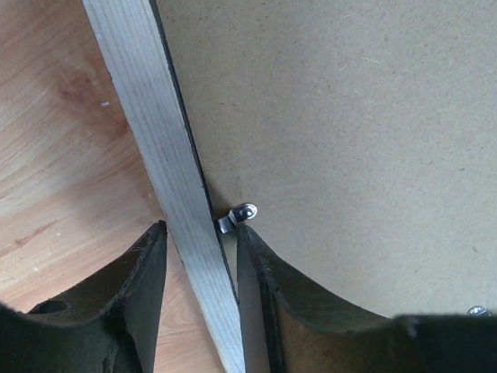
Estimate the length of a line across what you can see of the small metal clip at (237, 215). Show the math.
Physical size ~ 1.7 cm
Opposite edges: (218, 228), (254, 205)
Size in pixels = sqrt((254 - 218)**2 + (228 - 205)**2) = 43 px
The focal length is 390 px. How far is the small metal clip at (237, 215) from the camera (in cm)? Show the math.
Depth = focal length * physical size / size in pixels = 390 * 1.7 / 43 = 15.4 cm
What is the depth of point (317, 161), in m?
0.140
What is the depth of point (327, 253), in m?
0.168
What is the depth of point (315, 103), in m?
0.126
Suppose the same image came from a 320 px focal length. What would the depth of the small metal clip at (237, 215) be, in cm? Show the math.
Depth = focal length * physical size / size in pixels = 320 * 1.7 / 43 = 12.7 cm
